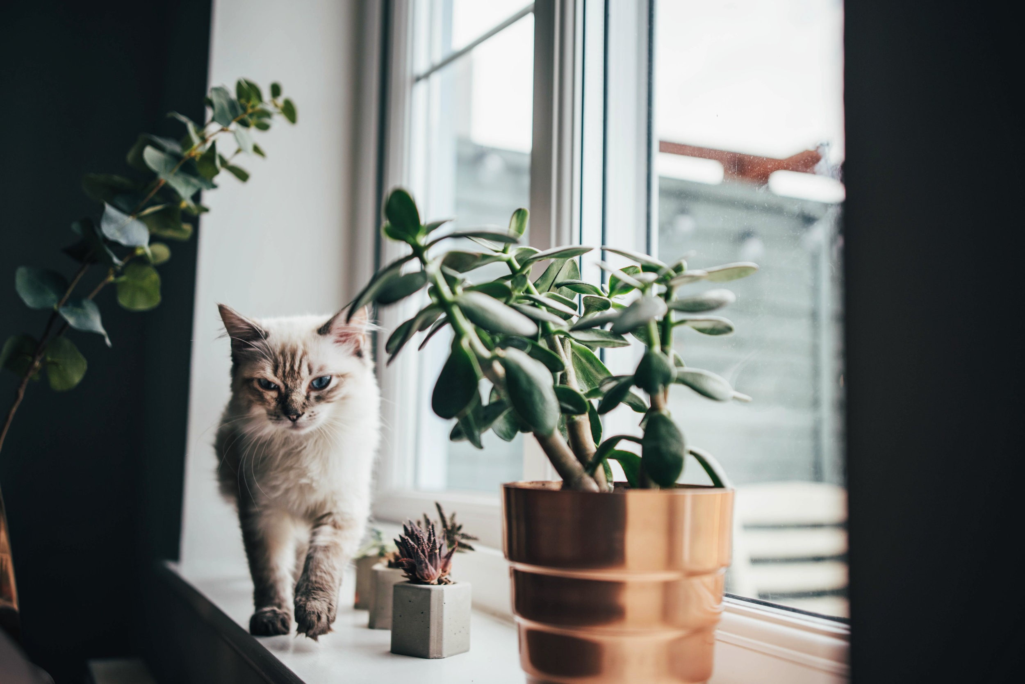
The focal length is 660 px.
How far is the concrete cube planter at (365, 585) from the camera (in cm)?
99.5
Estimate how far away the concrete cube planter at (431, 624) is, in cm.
75.1
